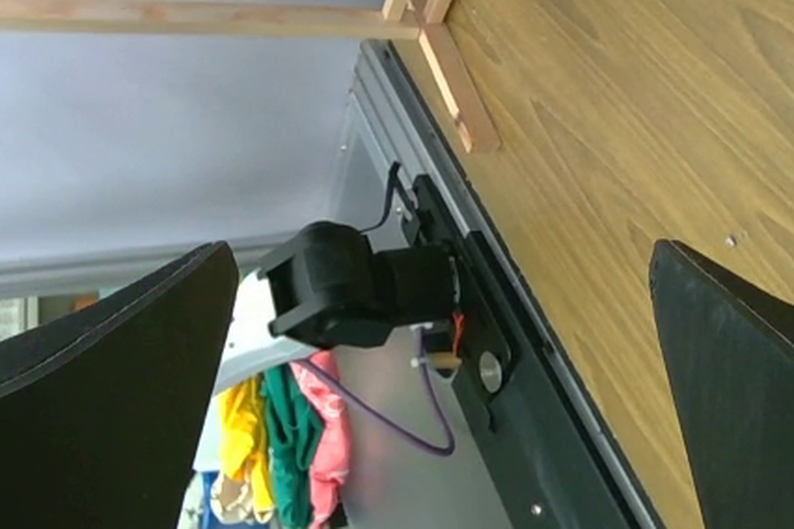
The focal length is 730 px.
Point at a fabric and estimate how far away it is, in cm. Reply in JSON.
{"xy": [297, 427], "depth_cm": 85.2}
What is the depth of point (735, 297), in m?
0.107
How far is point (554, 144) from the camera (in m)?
0.481
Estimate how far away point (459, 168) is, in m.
0.605
